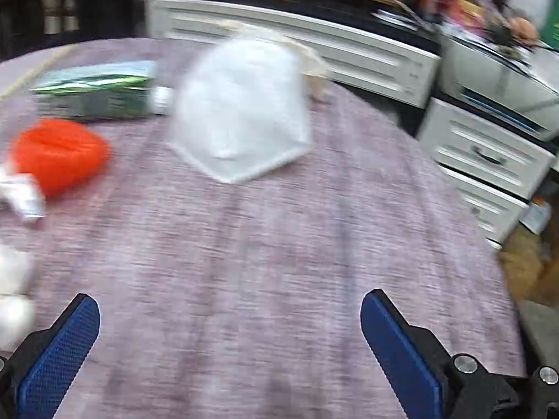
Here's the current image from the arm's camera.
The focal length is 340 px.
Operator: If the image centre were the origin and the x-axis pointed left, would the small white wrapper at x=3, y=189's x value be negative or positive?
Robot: Positive.
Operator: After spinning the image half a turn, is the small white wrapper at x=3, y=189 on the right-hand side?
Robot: Yes.
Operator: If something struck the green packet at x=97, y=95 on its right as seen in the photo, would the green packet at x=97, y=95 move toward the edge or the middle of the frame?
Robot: The edge.
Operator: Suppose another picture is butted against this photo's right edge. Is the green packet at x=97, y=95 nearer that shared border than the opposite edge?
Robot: No.
